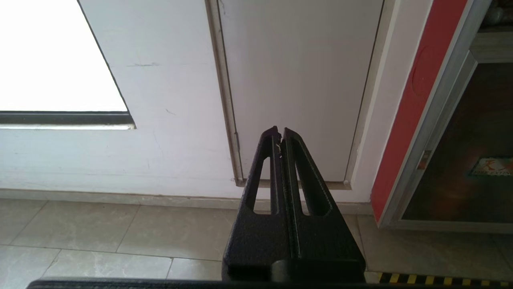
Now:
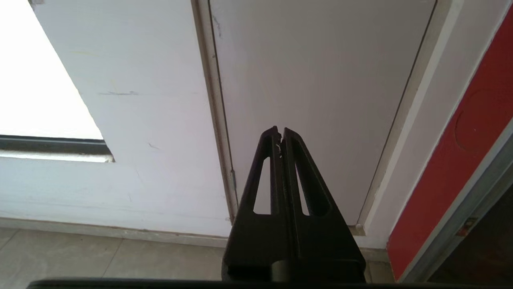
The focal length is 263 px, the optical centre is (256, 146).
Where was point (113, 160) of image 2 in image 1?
[134, 127]
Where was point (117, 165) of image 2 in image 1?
[138, 132]
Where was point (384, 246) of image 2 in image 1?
[368, 199]
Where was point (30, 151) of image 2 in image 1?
[63, 123]
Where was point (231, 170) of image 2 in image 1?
[235, 132]
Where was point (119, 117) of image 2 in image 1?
[142, 86]
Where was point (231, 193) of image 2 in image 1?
[235, 154]
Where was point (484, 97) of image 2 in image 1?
[428, 53]
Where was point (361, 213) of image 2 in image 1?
[347, 169]
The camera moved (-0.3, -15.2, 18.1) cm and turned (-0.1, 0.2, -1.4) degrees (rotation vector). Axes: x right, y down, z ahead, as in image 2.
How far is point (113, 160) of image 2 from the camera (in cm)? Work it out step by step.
In image 1: (134, 127)
Lens distortion: small
Without the rotation = (134, 127) rotated by (0.1, -0.2, 1.4) degrees = (133, 124)
Parallax in y = 124 - 160 = -36 px
Pixels from centre = 124 - 146 = -22 px
Depth = (focal length · move down - pixels from centre · move ahead) / parallax = (263 · (-15.2) - (-22) · 18.1) / (-36) = (-3997.6 - (-398.2)) / (-36) = -3599.4 / (-36) = 100.0 cm
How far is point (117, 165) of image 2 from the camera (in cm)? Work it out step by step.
In image 1: (138, 132)
Lens distortion: small
Without the rotation = (138, 132) rotated by (0.1, -0.2, 1.4) degrees = (137, 129)
Parallax in y = 129 - 165 = -36 px
Pixels from centre = 129 - 146 = -17 px
Depth = (focal length · move down - pixels from centre · move ahead) / parallax = (263 · (-15.2) - (-17) · 18.1) / (-36) = (-3997.6 - (-307.7)) / (-36) = -3689.9 / (-36) = 102.5 cm
